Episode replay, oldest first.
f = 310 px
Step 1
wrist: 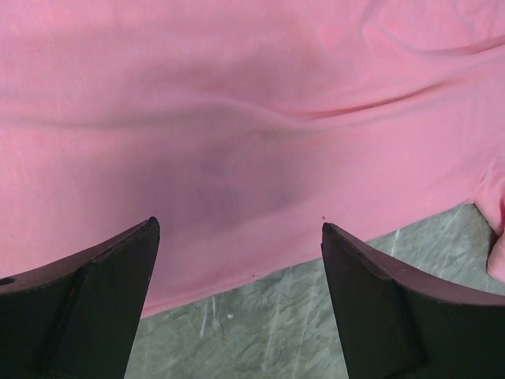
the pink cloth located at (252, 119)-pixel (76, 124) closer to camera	Pixel (76, 124)
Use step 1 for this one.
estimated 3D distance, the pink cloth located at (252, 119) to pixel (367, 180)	0.103m
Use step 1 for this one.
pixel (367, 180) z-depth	0.228m
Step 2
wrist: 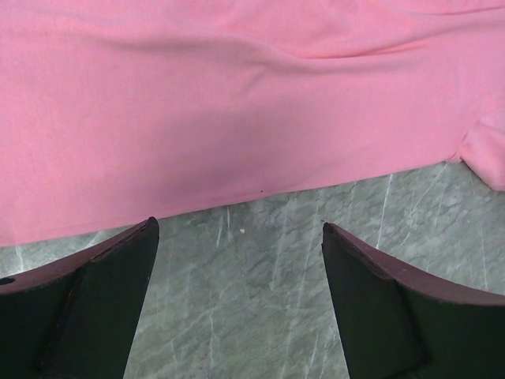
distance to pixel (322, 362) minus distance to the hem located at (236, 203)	0.059m
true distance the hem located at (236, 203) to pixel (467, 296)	0.180m
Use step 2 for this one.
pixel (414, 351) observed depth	0.066m
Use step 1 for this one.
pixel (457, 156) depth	0.263m
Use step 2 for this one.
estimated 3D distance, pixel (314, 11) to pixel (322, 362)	0.306m
